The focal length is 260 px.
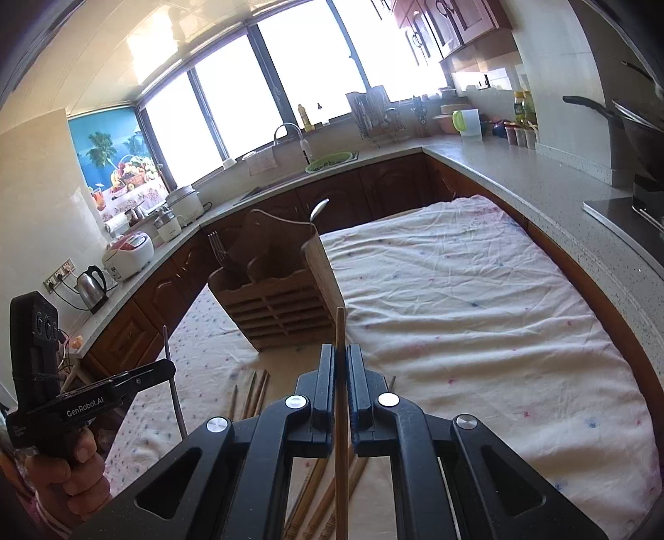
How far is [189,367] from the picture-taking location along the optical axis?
1.265ft

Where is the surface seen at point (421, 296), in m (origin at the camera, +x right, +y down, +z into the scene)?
(0.118, 0.016, 0.348)

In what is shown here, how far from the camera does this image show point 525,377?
0.194m

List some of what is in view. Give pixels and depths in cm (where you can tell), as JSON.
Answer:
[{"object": "wooden utensil holder", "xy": [282, 303], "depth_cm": 30.7}, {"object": "spoon", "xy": [320, 210]}, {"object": "fork", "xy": [218, 249], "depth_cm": 33.3}, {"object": "table", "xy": [477, 312], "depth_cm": 28.5}, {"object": "wooden chopstick", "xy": [340, 328], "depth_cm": 13.6}]

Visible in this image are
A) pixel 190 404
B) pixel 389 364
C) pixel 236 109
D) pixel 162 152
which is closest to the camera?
pixel 389 364

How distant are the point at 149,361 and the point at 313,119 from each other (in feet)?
6.014

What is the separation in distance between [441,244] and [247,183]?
1805 mm

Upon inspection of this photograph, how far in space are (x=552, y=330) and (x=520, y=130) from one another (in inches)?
34.78

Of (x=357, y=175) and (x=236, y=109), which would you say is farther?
(x=236, y=109)

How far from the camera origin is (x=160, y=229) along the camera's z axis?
1.408 metres

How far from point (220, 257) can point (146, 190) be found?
7.207 ft

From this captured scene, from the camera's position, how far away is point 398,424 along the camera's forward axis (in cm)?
6.5

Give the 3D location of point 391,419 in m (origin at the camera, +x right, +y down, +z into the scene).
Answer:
(0.017, 0.041, 0.069)

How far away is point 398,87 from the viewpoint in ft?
4.738

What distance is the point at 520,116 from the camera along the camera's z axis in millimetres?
715

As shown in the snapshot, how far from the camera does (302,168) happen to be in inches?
67.43

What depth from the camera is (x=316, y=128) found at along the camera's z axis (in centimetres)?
157.6

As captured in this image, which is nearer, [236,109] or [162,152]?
[236,109]
